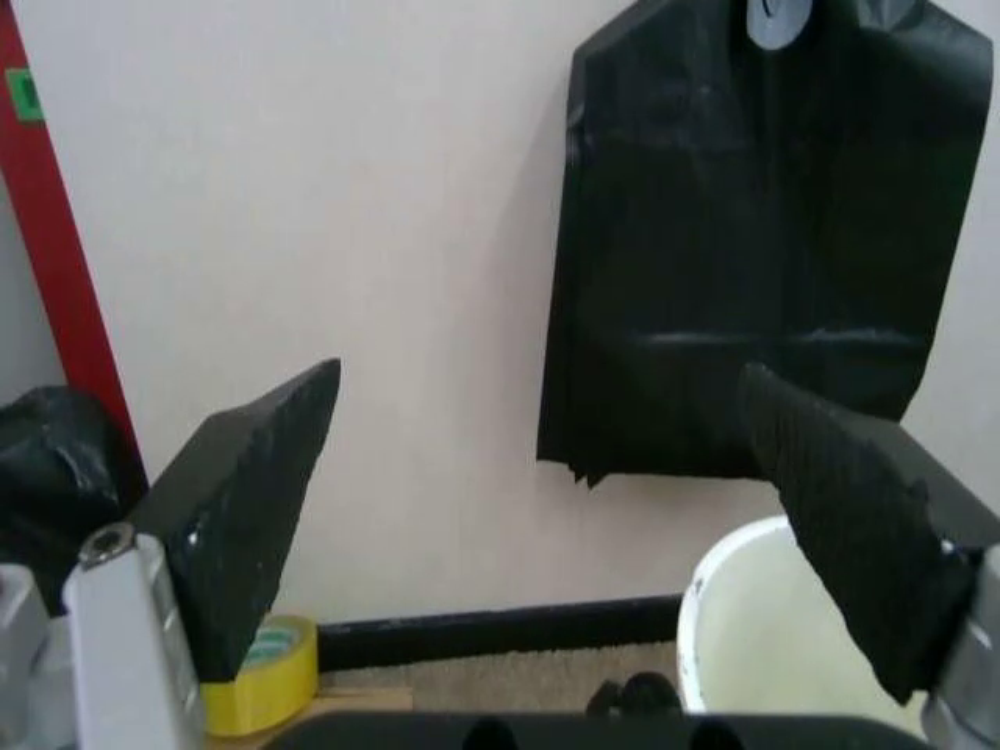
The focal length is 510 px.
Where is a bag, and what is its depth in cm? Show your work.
Pixel: (767, 266)
Edge pixels: (559, 224), (953, 260)
Size in pixels = √((953 − 559)² + (260 − 224)²) = 396 px
Physical size ≈ 31.3 cm
Distance = focal length × physical size / size in pixels = 510 × 31.3 / 396 = 40.3 cm
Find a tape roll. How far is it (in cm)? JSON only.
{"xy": [266, 675], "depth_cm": 49.9}
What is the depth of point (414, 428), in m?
0.54
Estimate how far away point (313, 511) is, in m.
0.56
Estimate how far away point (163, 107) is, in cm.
43.0
